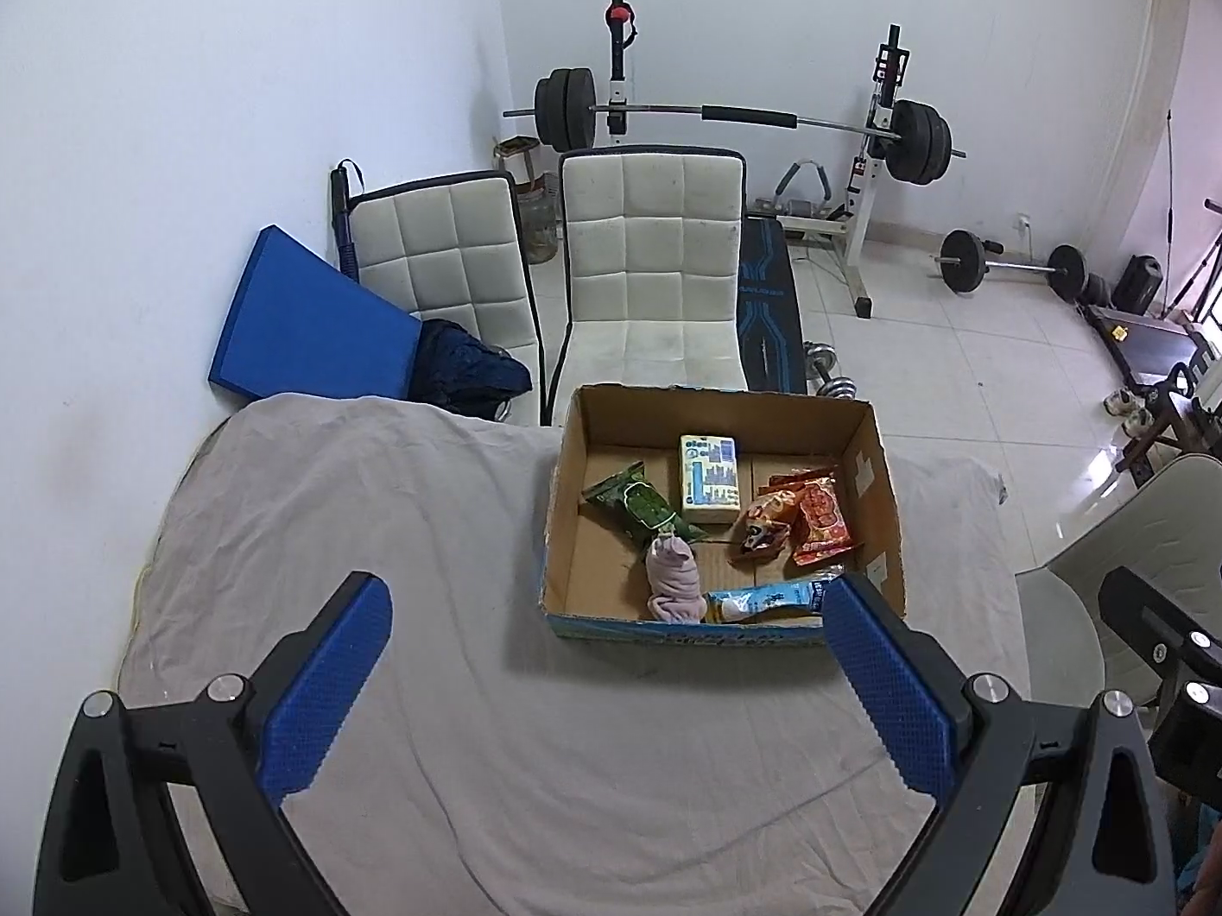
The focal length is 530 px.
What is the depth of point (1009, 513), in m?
1.29
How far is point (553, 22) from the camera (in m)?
1.61
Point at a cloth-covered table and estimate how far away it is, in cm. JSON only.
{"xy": [394, 525], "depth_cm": 59.6}
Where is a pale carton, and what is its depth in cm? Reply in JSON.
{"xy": [709, 482], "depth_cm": 56.6}
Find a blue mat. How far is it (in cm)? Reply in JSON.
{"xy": [307, 326], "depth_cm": 83.0}
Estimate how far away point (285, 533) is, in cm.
58.2
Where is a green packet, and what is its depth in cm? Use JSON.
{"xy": [631, 508], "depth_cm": 55.2}
